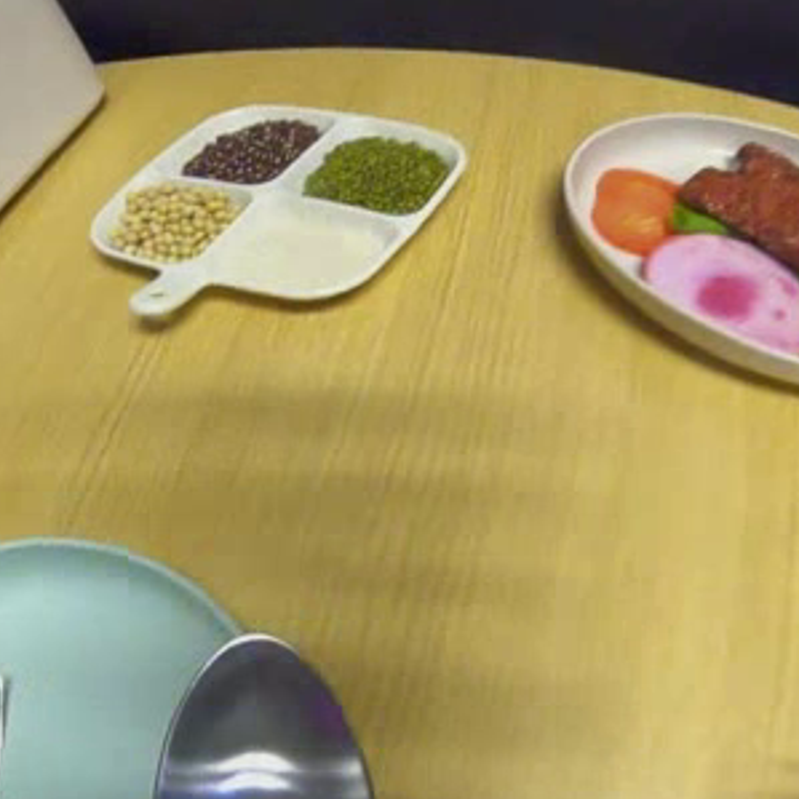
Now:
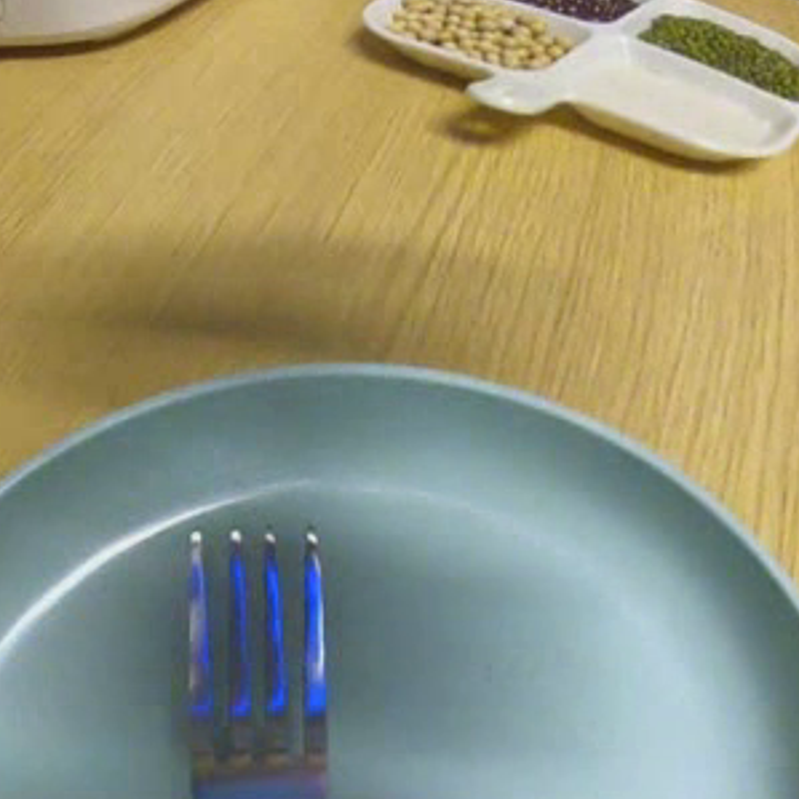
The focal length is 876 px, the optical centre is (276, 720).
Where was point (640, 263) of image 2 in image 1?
[246, 412]
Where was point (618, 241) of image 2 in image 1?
[235, 398]
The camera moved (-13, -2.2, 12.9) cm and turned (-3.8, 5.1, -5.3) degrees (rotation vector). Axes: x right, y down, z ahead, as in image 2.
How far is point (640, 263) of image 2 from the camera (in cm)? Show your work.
Match in image 1: (246, 412)
Lens distortion: too large to triangulate
Depth by eye: about 19.9 cm
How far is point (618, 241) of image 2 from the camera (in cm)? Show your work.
Match in image 1: (235, 398)
Lens distortion: too large to triangulate
Depth by eye: about 20.1 cm
